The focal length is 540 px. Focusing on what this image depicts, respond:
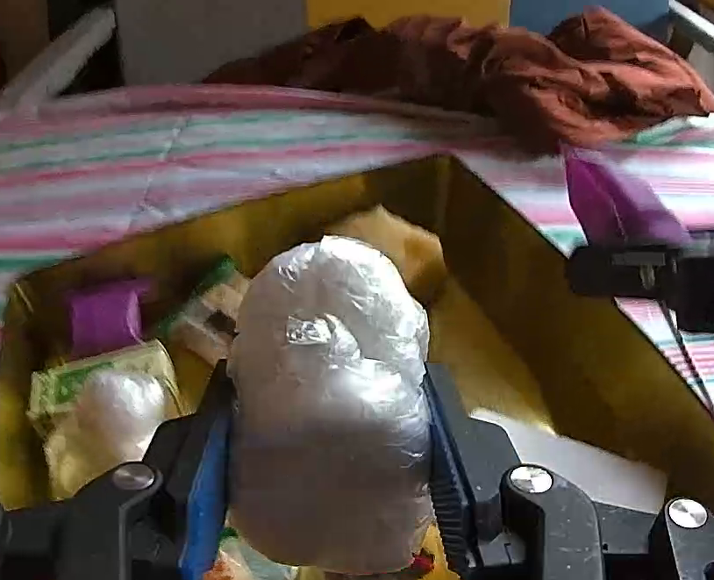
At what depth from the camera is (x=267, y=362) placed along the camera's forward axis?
0.334ft

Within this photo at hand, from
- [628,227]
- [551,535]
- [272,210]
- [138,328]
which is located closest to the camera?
[551,535]

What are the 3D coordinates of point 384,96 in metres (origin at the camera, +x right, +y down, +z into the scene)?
(0.027, -0.177, 0.472)

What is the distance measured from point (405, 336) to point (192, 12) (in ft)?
3.206

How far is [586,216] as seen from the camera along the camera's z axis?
0.169m

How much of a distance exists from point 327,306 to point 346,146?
1.133 feet

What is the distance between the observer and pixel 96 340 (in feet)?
0.833

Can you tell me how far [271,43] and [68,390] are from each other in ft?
2.786

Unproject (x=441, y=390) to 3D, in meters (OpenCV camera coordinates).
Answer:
(0.017, 0.021, 0.107)

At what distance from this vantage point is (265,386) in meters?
0.099

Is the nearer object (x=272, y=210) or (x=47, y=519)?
(x=47, y=519)

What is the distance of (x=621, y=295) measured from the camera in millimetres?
143

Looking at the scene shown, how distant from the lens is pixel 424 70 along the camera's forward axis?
44.8 cm

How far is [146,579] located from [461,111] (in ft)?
1.500

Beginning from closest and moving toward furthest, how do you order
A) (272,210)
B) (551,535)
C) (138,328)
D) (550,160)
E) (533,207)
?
(551,535) < (138,328) < (272,210) < (533,207) < (550,160)

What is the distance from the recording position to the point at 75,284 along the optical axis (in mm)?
277

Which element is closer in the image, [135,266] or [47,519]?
[47,519]

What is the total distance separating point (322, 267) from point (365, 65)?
438 mm

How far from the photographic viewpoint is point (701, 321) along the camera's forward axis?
0.096m

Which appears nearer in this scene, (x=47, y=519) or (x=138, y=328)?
(x=47, y=519)

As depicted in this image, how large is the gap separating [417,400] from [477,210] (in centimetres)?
22.9

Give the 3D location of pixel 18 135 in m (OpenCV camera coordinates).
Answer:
(-0.365, -0.159, 0.481)

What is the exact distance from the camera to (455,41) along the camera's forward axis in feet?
1.399
